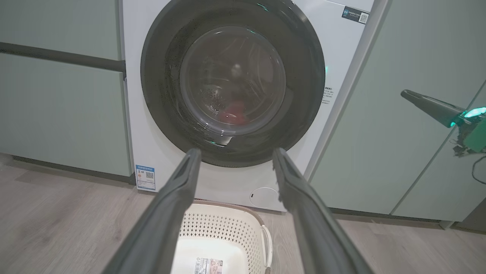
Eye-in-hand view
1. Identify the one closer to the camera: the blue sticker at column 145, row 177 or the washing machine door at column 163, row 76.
The washing machine door is closer to the camera.
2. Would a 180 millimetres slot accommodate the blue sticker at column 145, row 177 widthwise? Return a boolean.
true
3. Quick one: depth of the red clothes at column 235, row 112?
About 592 millimetres from the camera.
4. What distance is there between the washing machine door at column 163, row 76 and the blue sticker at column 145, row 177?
roughly 400 millimetres
